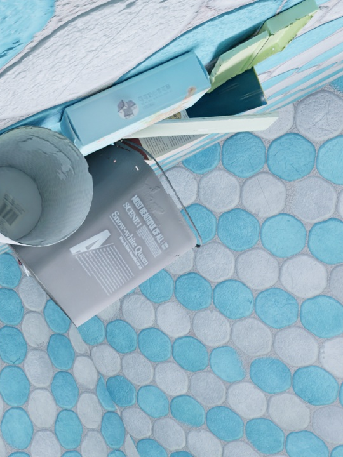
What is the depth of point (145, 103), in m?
0.667
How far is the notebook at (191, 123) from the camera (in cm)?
90.7
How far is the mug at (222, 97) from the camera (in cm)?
94.1
